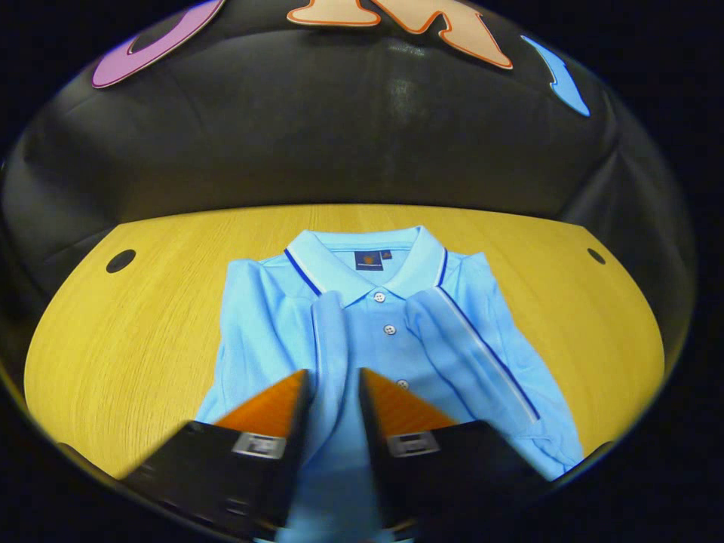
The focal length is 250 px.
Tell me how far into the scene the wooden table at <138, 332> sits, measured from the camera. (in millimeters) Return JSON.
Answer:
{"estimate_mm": 137}
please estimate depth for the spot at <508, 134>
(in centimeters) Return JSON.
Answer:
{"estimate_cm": 24.0}
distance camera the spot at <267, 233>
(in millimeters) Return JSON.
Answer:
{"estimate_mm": 259}
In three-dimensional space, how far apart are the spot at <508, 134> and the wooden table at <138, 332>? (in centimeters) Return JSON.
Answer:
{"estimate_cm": 50.6}
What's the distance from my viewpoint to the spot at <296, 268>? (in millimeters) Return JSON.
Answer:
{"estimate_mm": 204}
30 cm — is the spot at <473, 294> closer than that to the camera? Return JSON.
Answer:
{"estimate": true}
